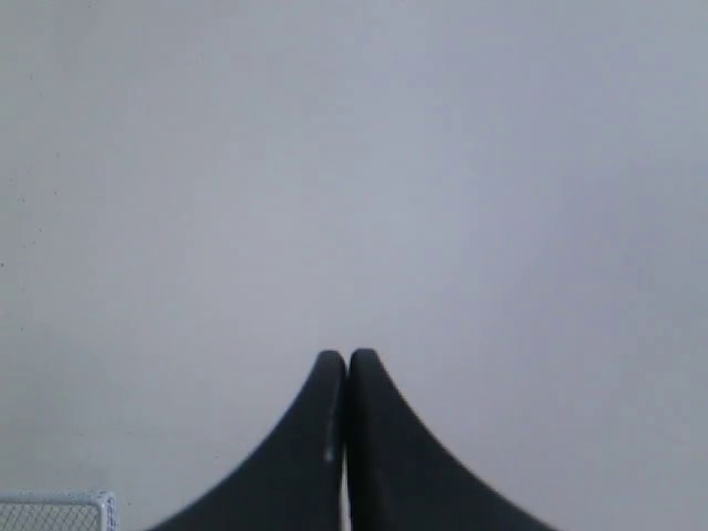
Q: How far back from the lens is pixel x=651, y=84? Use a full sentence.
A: Pixel x=651, y=84 is at a depth of 68.2 centimeters.
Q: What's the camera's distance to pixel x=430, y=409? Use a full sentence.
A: The distance between the lens and pixel x=430, y=409 is 66.9 centimeters.
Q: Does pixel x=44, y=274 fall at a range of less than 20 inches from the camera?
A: No.
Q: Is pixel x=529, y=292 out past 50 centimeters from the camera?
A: Yes.
